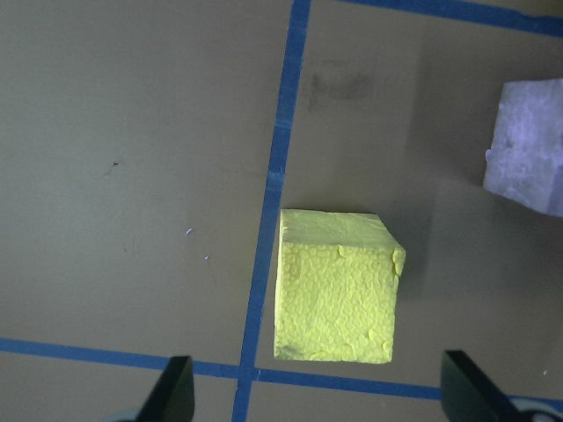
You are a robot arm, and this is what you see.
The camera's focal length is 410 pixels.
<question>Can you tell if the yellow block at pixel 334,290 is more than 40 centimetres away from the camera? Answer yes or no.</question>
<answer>no</answer>
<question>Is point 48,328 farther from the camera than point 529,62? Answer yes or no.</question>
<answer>yes</answer>
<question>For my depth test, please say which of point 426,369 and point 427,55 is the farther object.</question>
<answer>point 426,369</answer>
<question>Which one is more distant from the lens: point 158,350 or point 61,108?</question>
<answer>point 158,350</answer>
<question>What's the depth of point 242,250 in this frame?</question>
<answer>around 25 centimetres</answer>
